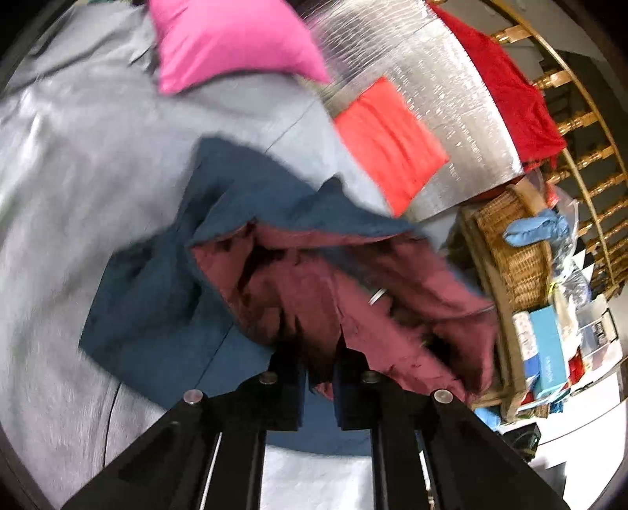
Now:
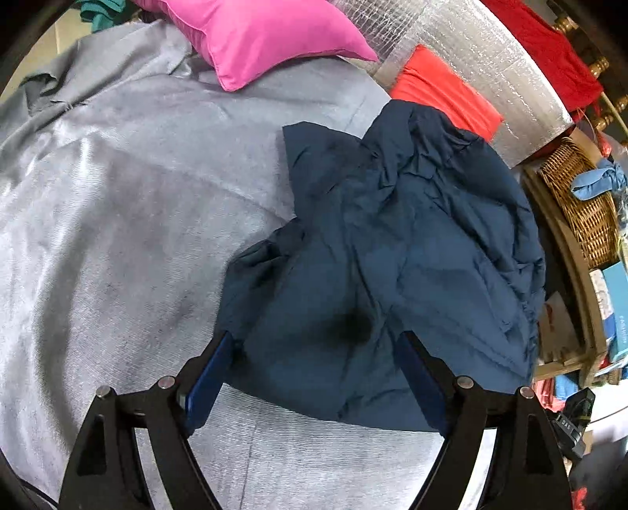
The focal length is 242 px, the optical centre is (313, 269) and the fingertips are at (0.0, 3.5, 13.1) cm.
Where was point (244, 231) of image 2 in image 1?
[135, 226]
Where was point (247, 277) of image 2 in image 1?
[123, 269]
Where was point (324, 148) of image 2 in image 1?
[221, 163]
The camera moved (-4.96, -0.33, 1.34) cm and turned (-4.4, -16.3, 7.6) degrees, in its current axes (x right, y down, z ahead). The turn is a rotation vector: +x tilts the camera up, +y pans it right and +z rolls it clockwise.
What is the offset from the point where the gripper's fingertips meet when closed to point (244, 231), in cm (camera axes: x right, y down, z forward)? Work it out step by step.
Match in image 1: (135, 226)
Lens distortion: too large to triangulate
Depth by eye ≈ 17.9 cm
Right of the camera ≈ -5.3 cm
Down from the camera ≈ -3.0 cm
From the fingertips = (right, down, depth) - fingertips = (-5.3, -3.0, 17.9) - (0.0, 3.5, 13.1) = (-5.3, -6.5, 4.8) cm
Would closing now pinch that exact spot? no
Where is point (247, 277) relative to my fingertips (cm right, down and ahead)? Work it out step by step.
Match in image 1: (123, 269)
Lens distortion: too large to triangulate
Depth by eye ≈ 15.3 cm
Right of the camera = (x - centre x) * depth / focal length = (247 - 313) * 15.3 / 242 = -4.2 cm
Down from the camera = (y - centre y) * depth / focal length = (277 - 269) * 15.3 / 242 = 0.5 cm
From the fingertips = (right, down, depth) - fingertips = (-4.2, 0.5, 15.3) - (0.0, 3.5, 13.1) = (-4.2, -3.0, 2.2) cm
Would closing now pinch that exact spot? no
